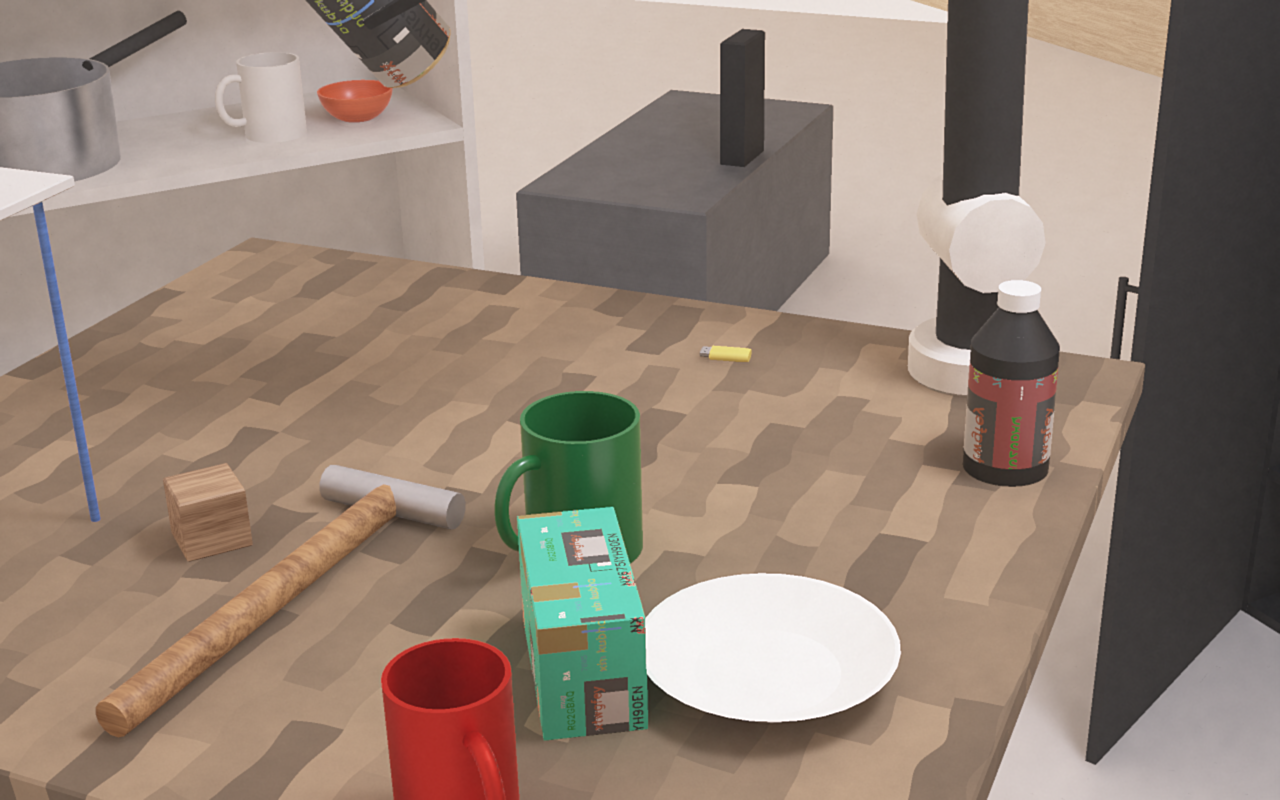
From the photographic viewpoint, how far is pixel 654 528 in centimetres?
121.9

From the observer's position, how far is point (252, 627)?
3.590ft

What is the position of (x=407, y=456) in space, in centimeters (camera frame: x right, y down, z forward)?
(-18.2, 4.4, 132.9)

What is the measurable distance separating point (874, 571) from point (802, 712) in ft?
0.59

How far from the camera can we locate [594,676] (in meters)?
0.98

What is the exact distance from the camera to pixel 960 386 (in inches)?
54.97

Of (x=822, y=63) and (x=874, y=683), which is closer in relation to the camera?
(x=874, y=683)

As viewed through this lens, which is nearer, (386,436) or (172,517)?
(172,517)

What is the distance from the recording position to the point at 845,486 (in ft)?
4.17

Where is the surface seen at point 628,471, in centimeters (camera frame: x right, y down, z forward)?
(-0.8, 4.8, 114.5)

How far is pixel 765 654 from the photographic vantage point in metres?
1.06

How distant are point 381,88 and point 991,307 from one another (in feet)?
4.02

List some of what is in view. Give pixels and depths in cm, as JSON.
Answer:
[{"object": "plate", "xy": [770, 647], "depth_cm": 107.2}, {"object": "mug", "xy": [578, 464], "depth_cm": 112.4}]

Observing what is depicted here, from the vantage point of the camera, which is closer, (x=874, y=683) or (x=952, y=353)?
(x=874, y=683)

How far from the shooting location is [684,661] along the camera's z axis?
1.05m

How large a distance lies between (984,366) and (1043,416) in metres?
0.06

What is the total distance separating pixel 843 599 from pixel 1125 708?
1.13 metres

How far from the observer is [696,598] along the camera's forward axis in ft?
3.59
